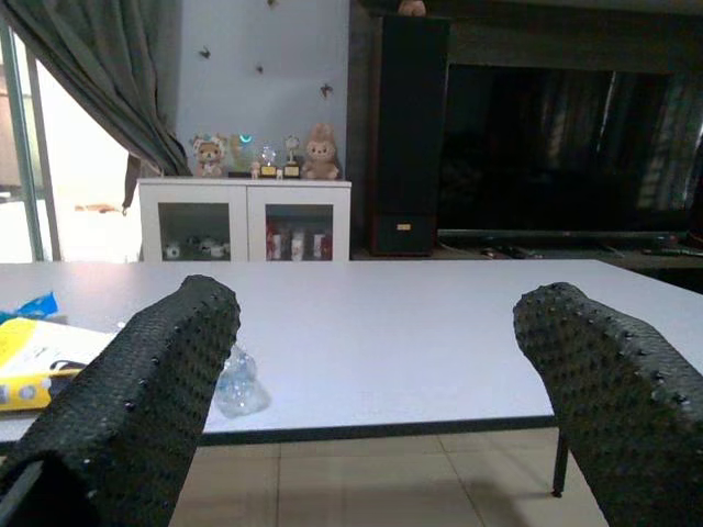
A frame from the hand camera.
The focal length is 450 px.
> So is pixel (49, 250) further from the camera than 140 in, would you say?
no
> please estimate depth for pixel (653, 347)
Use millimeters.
I'd estimate 71 mm.
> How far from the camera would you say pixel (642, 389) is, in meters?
0.07 m from the camera.
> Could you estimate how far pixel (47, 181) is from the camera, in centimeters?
I'd estimate 158 cm.
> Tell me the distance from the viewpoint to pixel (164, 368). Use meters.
Estimated at 0.07 m.
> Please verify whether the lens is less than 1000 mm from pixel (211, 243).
no
